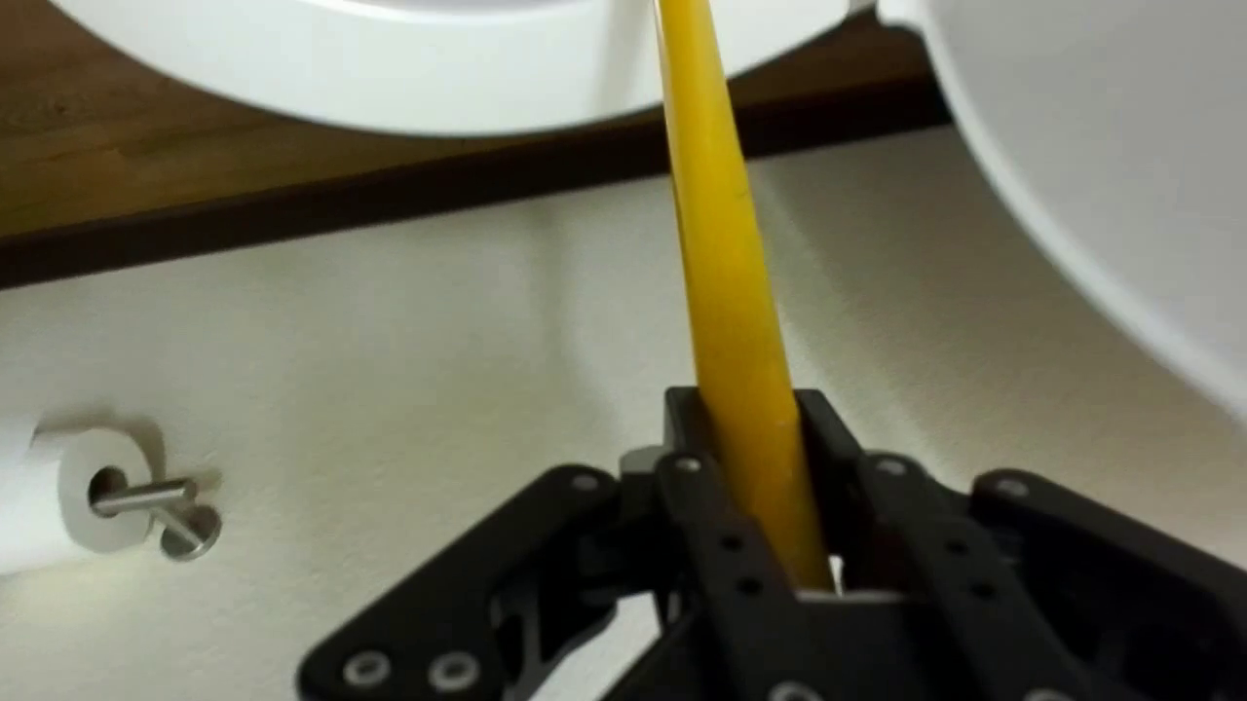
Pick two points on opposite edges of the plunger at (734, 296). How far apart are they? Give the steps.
Real size ≈ 2.0 cm
Opposite edges: (688, 306), (770, 289)
Size in the image = √((770 − 688)² + (306 − 289)²) = 84 px
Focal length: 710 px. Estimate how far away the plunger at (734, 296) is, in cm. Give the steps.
Distance = focal length × real size ÷ size in the image = 710 × 2.0 ÷ 84 = 16.9 cm
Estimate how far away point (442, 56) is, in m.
0.41
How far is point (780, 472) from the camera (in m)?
0.14
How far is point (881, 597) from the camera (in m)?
0.10
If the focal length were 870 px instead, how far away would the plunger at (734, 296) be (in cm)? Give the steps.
Distance = focal length × real size ÷ size in the image = 870 × 2.0 ÷ 84 = 20.7 cm
